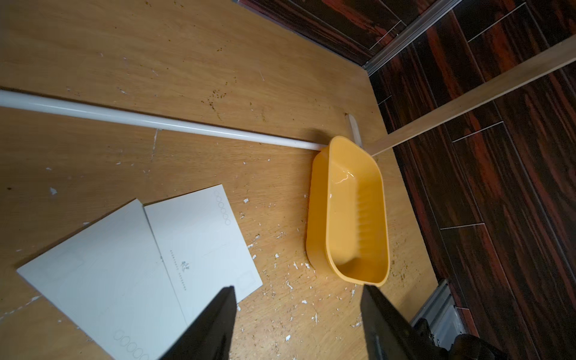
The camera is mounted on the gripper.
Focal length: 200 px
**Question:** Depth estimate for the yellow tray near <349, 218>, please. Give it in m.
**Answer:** 0.427

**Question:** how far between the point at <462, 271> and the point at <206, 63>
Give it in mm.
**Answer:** 799

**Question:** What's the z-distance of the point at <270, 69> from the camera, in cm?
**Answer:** 41.5

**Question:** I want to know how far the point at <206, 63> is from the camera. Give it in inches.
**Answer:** 12.9

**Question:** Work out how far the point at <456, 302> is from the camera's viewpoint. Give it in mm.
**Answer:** 601

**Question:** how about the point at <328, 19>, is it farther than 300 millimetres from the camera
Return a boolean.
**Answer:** True

